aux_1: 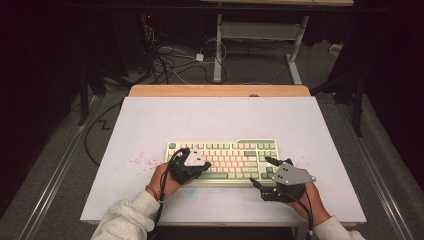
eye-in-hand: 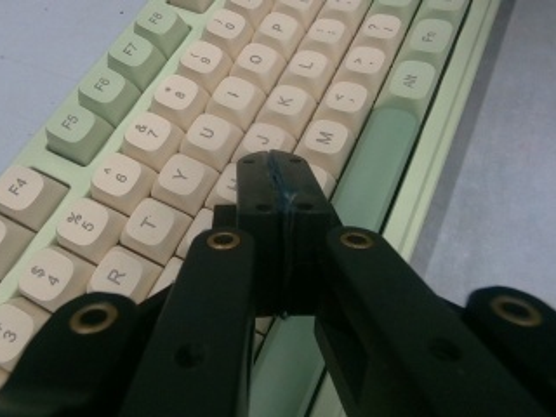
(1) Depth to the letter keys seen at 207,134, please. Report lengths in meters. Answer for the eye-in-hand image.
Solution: 0.131
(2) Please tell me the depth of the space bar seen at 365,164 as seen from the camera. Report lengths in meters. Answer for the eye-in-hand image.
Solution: 0.126
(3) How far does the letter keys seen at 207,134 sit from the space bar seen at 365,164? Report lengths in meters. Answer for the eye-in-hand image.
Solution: 0.055
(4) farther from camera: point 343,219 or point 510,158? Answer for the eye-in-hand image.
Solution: point 510,158
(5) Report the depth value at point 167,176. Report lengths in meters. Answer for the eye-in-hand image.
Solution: 0.123
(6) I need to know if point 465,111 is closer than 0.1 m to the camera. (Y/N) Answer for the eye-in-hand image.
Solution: N
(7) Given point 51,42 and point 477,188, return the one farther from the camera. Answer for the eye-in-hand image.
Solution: point 51,42
